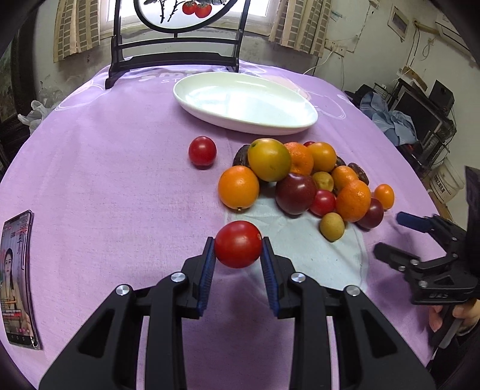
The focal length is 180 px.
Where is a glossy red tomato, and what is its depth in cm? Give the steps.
Pixel: (239, 240)
Edges: (235, 221), (240, 268)
Size in the image = √((240 − 235)² + (268 − 221)²) = 47 px
Physical size ≈ 2.9 cm
Distance = focal length × physical size / size in the image = 180 × 2.9 / 47 = 11.1 cm
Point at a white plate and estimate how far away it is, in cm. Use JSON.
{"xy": [239, 102], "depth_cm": 30.9}
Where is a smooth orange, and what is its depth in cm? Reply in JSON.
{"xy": [354, 198], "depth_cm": 15.0}
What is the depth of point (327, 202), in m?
0.176
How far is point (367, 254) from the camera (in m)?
0.165
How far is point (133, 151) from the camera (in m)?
0.196
